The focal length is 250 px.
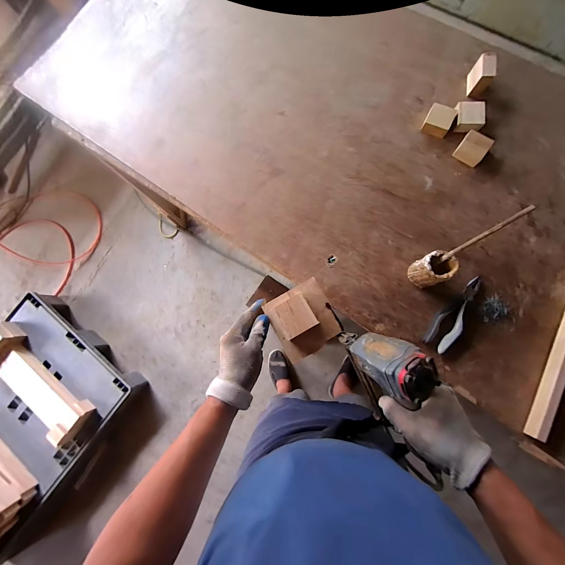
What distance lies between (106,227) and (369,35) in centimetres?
154.9

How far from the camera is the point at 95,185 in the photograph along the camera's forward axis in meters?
1.478

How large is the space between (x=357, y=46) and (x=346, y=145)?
26.7 cm

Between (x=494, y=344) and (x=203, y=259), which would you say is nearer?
(x=494, y=344)

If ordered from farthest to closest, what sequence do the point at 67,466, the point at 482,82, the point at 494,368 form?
the point at 67,466 → the point at 482,82 → the point at 494,368

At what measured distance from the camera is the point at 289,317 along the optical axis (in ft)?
1.366

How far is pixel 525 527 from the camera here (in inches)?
10.37

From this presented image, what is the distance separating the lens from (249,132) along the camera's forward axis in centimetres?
70.6

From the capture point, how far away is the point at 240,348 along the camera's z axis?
401 millimetres

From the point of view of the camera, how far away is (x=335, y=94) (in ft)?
2.208

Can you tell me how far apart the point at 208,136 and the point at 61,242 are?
1344 mm

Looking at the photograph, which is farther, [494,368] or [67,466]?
[67,466]

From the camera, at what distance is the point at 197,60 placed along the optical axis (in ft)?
2.479

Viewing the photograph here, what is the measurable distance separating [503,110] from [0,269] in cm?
243.8

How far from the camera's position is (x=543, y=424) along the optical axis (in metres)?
0.491

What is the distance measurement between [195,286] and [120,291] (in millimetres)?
441

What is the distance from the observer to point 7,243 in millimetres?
1521

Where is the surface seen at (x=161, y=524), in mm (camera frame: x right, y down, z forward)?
(-142, 284, 296)

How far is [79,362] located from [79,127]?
41.45 inches

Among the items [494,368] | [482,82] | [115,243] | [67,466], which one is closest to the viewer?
[494,368]

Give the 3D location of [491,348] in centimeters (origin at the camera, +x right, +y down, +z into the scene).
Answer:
(46.2, 14.5, 55.8)

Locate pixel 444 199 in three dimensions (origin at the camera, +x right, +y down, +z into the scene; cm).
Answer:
(39.5, -20.1, 61.6)

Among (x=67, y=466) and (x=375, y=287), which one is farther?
(x=67, y=466)
